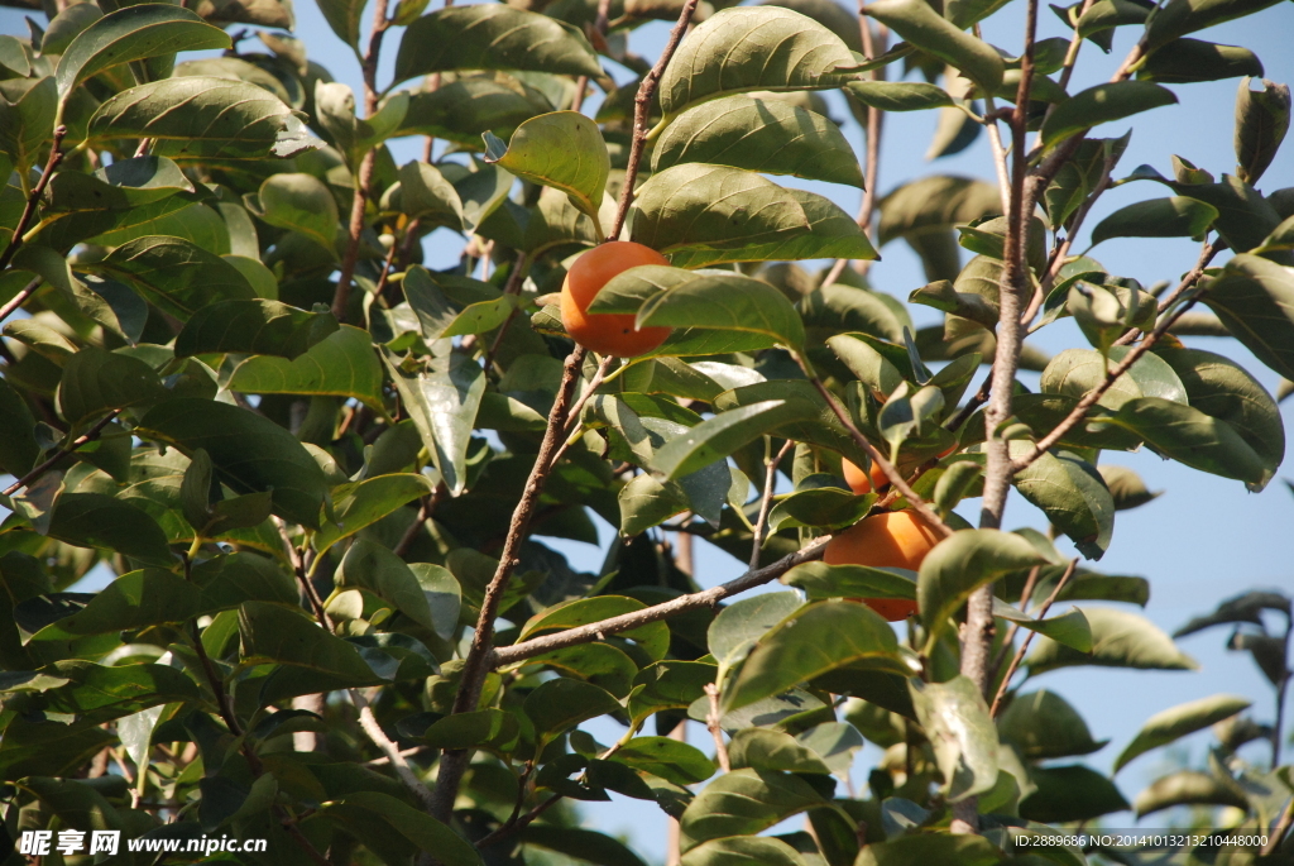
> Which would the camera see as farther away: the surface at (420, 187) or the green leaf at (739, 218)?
The surface at (420, 187).
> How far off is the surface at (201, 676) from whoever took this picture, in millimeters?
1027 mm.
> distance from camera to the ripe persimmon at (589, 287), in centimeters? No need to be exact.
87 cm.
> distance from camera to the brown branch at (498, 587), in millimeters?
958 mm.
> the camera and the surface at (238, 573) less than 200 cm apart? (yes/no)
Yes.
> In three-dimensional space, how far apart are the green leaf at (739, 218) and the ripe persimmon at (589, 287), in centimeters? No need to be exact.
10 cm.
